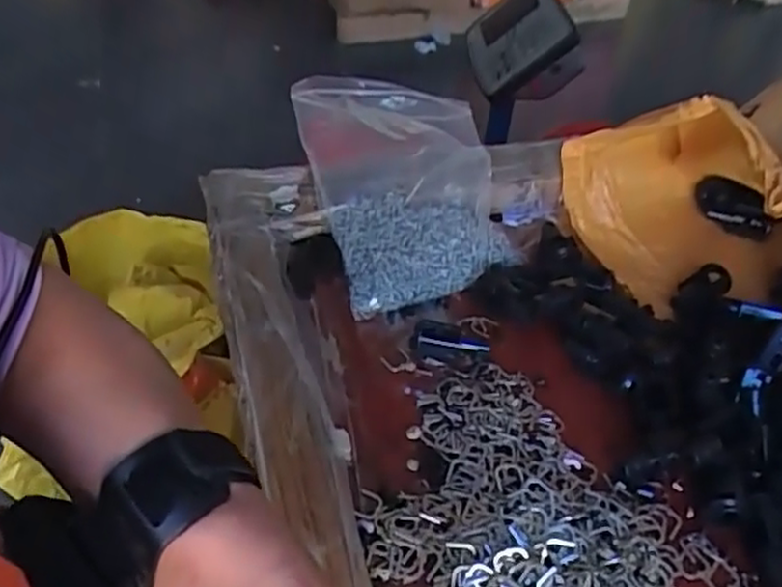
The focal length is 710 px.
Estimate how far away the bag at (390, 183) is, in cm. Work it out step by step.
Opposite edges: (359, 78), (427, 301)
True span ≈ 19.9 cm
Apparent span = √((427 − 359)² + (301 − 78)²) = 233 px
Depth = focal length × true span / apparent span = 710 × 19.9 / 233 = 60.6 cm
